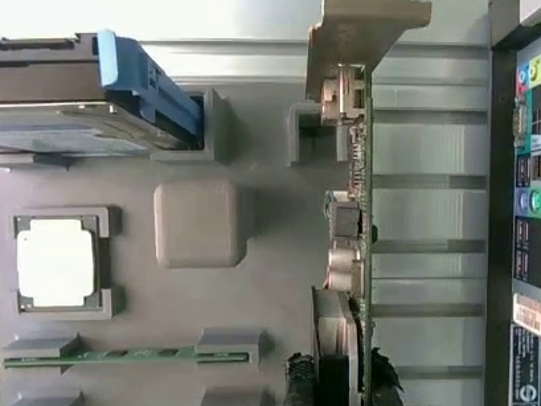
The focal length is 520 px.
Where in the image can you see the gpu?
[344, 241]

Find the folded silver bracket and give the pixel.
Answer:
(367,16)

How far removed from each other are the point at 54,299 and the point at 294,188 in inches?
5.94

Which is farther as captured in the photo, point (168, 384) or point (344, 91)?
point (168, 384)

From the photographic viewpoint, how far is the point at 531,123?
273 millimetres

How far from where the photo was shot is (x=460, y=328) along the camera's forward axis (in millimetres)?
313

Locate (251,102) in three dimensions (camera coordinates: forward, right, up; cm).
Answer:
(31.4, -1.0, 5.9)

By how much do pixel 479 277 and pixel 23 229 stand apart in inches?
10.69

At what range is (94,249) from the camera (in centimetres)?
30.4

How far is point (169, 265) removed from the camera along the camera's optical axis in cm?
17.7

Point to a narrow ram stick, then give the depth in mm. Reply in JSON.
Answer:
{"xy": [126, 355], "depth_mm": 304}

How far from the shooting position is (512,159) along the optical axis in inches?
11.49

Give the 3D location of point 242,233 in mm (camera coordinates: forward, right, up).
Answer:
(180, -9, -11)

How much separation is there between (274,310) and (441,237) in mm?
112

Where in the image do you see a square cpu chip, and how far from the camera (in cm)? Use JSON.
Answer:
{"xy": [57, 263], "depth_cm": 30.3}

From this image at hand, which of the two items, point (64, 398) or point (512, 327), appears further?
point (64, 398)

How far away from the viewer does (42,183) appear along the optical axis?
12.49 inches

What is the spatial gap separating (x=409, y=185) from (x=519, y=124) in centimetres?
7.1

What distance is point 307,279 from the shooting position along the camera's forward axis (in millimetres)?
314

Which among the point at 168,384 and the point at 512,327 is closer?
the point at 512,327

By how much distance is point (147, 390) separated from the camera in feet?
1.039
